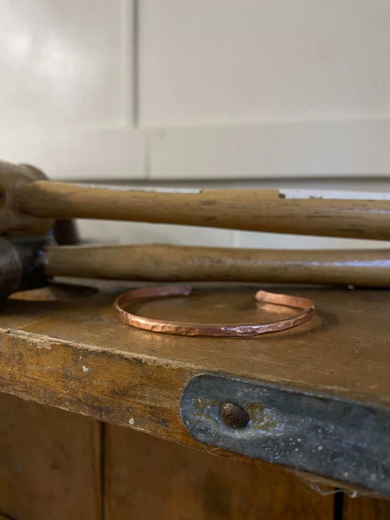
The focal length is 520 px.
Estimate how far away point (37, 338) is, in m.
0.16
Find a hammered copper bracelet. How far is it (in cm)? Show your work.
Location: (212, 327)
Opposite edges: (115, 312), (312, 317)
Apparent span = sqrt((312 - 115)**2 + (317 - 312)**2) = 197 px
True span ~ 6.4 cm
Distance = focal length * true span / apparent span = 520 * 6.4 / 197 = 16.9 cm
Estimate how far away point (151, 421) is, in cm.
14.0
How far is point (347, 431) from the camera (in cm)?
11.8
